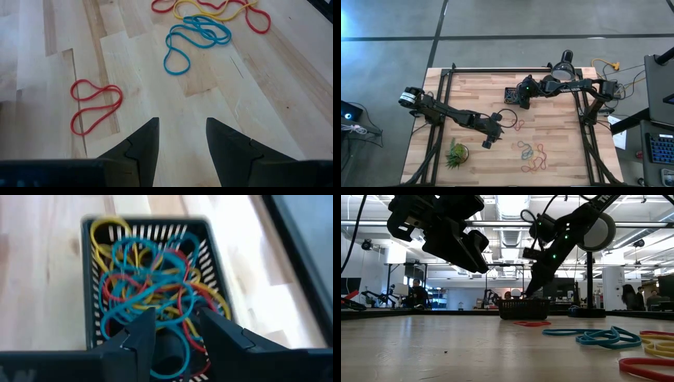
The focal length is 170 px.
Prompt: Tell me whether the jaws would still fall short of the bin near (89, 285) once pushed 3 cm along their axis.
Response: No

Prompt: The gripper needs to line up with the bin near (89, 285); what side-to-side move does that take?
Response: Left: 6.5 cm

